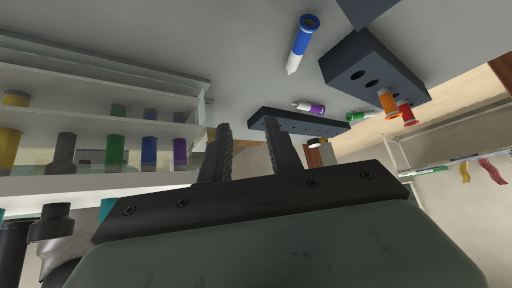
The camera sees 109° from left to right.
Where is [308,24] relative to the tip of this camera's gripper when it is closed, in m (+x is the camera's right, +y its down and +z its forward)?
(0.062, -0.112, 0.030)

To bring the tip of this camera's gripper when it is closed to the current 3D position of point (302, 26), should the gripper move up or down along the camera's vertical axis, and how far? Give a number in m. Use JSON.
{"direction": "up", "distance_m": 0.102}

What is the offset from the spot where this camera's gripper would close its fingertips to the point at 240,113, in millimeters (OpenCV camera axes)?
(-22, -45, 190)

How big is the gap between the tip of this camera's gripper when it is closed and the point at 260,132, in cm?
29.6

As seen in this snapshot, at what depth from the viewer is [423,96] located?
32.1 cm

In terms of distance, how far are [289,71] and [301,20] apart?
0.066 m

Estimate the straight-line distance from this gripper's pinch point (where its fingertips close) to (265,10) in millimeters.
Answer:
116

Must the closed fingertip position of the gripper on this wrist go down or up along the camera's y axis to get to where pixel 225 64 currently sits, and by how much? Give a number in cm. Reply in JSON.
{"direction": "up", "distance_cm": 8.7}

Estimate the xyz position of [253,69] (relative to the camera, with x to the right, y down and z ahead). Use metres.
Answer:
(-0.003, -0.100, 0.248)

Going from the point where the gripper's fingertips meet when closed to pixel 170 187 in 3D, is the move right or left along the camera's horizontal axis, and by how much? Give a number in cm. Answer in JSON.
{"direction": "left", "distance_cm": 7.9}

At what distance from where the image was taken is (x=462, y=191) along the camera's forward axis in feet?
10.546

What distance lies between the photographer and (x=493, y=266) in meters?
2.905

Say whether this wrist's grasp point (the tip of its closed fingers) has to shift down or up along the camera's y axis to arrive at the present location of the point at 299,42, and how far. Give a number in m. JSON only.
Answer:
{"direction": "up", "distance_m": 0.097}

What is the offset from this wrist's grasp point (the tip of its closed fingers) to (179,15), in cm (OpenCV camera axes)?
(-6.2, -10.4, 0.5)

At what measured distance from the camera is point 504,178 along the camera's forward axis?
2.857m

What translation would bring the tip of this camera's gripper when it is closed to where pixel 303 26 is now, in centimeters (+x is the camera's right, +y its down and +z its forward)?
(5.3, -10.2, 1.7)

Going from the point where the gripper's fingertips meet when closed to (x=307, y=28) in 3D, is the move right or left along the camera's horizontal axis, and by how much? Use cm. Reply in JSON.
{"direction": "right", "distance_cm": 5.7}

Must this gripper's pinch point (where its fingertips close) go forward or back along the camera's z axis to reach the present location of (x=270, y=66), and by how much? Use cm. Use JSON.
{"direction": "forward", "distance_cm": 8.5}
